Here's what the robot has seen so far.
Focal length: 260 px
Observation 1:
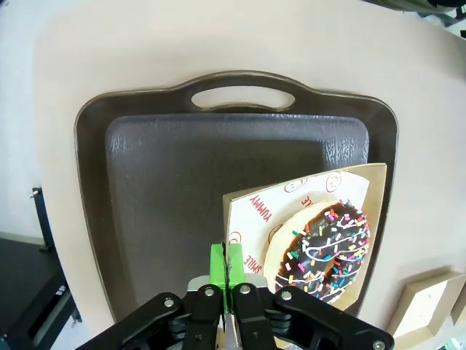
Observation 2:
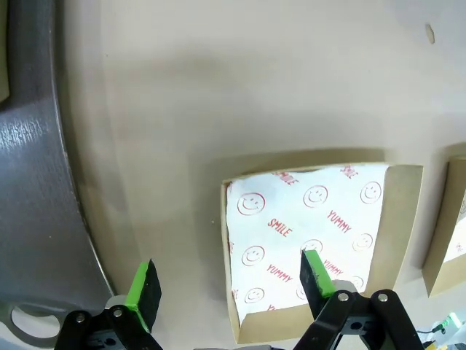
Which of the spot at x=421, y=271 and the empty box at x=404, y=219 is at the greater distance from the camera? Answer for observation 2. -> spot at x=421, y=271
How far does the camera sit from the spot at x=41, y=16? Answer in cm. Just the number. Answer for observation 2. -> 11.9
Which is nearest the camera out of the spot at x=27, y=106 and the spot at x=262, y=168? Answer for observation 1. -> spot at x=262, y=168
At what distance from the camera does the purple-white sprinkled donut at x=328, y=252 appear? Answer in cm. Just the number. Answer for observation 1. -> 16.3
